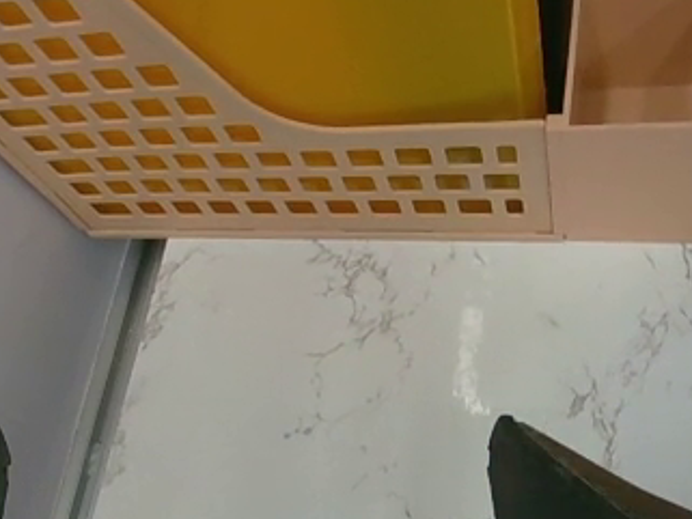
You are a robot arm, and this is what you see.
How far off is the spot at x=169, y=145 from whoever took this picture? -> 37.7 centimetres
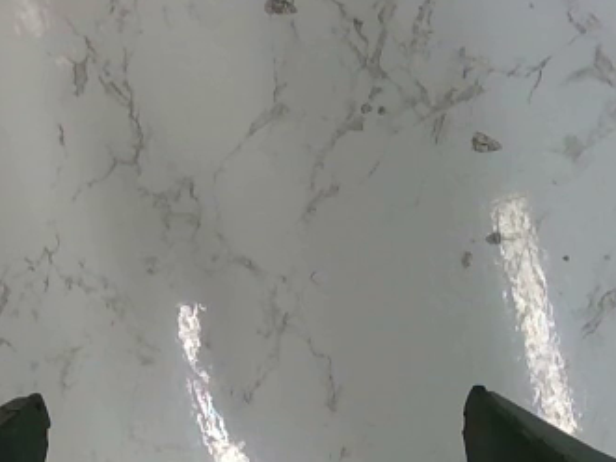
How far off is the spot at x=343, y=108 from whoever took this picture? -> 26.3 centimetres
